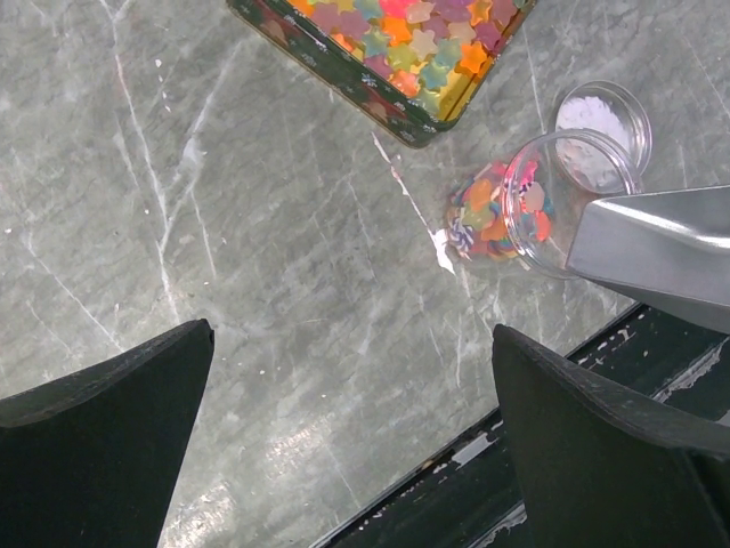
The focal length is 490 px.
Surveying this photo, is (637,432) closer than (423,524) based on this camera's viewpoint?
Yes

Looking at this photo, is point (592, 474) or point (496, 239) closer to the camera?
point (592, 474)

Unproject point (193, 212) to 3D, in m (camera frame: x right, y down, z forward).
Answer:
(-0.111, -0.039, 0.318)

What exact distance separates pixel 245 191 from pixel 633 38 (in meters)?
0.335

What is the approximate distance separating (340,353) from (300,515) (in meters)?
0.112

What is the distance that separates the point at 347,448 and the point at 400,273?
0.126m

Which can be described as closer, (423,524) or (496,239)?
(496,239)

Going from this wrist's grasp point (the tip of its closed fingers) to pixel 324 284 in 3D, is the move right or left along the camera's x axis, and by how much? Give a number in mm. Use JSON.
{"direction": "left", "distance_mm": 23}

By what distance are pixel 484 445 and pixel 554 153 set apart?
0.694ft

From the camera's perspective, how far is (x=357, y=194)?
342mm

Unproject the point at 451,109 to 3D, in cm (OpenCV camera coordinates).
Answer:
(6.1, -11.6, 34.7)

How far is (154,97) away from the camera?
0.314 m

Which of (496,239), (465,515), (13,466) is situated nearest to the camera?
(13,466)

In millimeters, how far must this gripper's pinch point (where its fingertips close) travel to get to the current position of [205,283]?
196

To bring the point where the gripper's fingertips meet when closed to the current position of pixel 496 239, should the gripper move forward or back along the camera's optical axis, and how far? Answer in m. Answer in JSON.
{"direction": "forward", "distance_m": 0.145}

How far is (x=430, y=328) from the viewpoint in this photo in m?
0.352

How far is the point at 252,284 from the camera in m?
0.325

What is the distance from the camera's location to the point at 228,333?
0.321 meters

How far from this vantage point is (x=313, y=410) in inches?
13.09

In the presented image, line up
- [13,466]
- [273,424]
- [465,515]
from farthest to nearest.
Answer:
[465,515], [273,424], [13,466]

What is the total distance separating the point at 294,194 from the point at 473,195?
118 millimetres

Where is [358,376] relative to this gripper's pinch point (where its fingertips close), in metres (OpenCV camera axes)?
(0.000, 0.052, 0.191)

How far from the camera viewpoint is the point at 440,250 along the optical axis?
1.164 feet

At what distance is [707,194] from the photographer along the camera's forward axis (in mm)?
240

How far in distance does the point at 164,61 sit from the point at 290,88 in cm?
8.1

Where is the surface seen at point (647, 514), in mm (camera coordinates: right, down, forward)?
(39, 33, 66)

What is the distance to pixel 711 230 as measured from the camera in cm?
24.4
